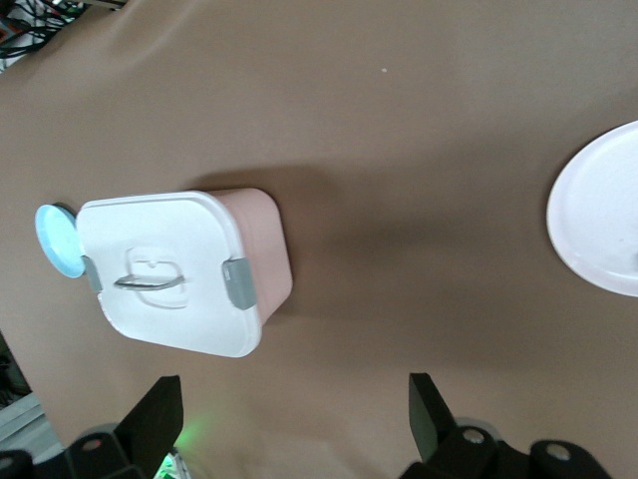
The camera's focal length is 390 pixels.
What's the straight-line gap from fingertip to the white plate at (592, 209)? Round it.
40 centimetres.

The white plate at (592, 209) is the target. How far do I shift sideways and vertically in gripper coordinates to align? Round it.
Right by 30 centimetres, up by 7 centimetres.

